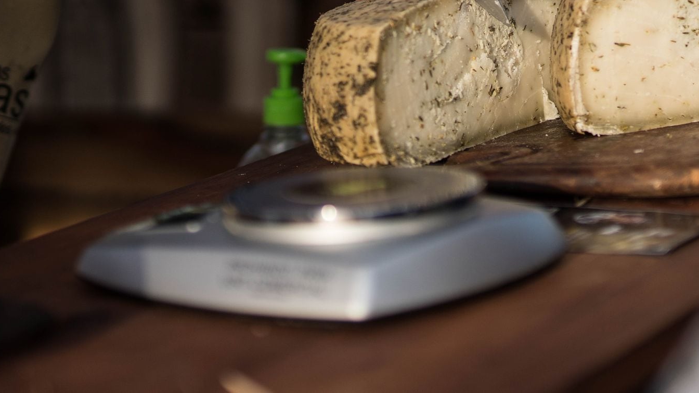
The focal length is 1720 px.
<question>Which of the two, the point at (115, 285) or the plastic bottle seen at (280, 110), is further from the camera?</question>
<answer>The plastic bottle seen at (280, 110) is the farther one.</answer>
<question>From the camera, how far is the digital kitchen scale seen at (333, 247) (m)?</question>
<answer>It's about 0.801 m away.</answer>
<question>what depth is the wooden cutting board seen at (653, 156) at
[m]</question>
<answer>Roughly 1.017 m.</answer>
